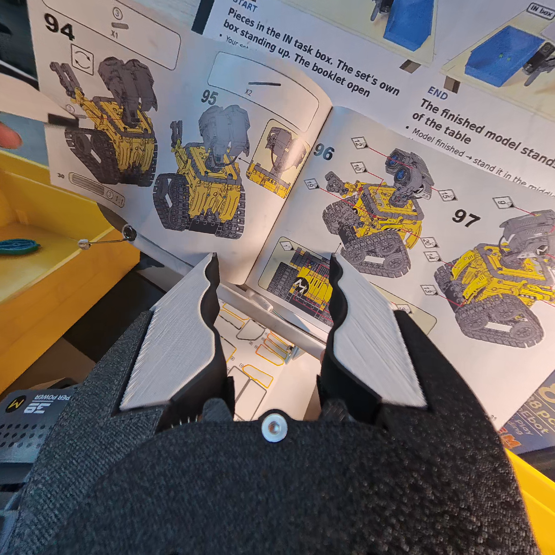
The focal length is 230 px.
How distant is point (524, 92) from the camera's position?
11.9 cm

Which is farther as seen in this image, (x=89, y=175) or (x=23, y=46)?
(x=23, y=46)

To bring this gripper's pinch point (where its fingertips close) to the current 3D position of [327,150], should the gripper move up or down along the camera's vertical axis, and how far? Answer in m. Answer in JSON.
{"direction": "up", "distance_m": 0.064}

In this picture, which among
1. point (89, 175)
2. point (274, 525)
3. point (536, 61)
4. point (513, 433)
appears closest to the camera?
point (274, 525)

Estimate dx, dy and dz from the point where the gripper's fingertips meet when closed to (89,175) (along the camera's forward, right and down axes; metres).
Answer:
(0.013, -0.133, -0.058)

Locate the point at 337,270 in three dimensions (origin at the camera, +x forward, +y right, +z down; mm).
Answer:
(121, 31, -4)

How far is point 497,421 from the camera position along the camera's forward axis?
5.52 inches

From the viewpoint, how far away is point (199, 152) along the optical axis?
0.478ft

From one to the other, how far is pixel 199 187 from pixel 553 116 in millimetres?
194

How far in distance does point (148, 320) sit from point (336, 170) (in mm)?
131

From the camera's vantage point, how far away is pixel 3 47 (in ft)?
7.47

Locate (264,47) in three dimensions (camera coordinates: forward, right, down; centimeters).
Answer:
(14.4, -0.8, -14.2)

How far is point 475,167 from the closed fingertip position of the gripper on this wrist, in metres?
0.12

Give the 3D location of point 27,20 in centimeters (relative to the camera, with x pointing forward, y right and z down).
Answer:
(264.5, -283.8, -291.4)

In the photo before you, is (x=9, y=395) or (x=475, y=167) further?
(x=475, y=167)

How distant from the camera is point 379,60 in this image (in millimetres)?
132

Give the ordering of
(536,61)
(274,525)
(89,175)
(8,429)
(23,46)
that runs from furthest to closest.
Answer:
(23,46) > (89,175) > (536,61) > (8,429) > (274,525)

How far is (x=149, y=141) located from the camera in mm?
153

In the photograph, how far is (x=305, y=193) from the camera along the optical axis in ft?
0.49

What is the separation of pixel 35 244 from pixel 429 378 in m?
0.46

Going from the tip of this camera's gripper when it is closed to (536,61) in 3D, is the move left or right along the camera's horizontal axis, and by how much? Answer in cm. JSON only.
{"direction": "right", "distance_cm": 13.0}

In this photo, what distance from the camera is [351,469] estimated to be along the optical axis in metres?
0.04

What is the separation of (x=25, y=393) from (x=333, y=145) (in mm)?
192

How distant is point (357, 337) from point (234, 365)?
23.6 cm

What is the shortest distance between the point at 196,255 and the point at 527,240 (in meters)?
0.19

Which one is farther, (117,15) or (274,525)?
(117,15)

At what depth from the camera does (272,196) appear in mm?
149
